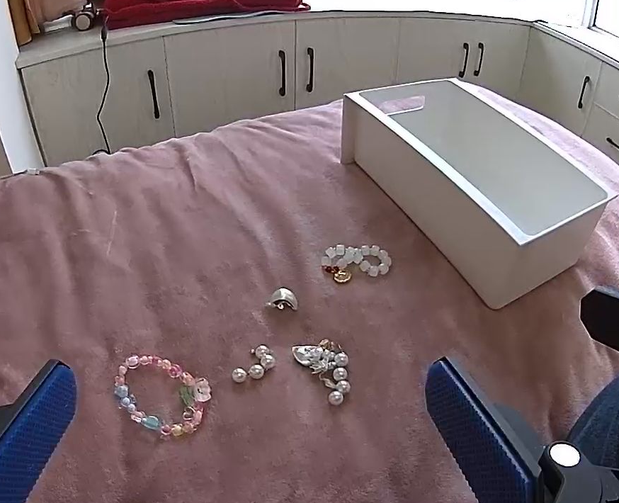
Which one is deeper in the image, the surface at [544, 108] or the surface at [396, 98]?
surface at [544, 108]
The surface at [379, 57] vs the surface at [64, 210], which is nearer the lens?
surface at [64, 210]
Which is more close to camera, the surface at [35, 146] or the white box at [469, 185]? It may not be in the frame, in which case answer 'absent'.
white box at [469, 185]
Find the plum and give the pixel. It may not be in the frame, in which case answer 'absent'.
absent
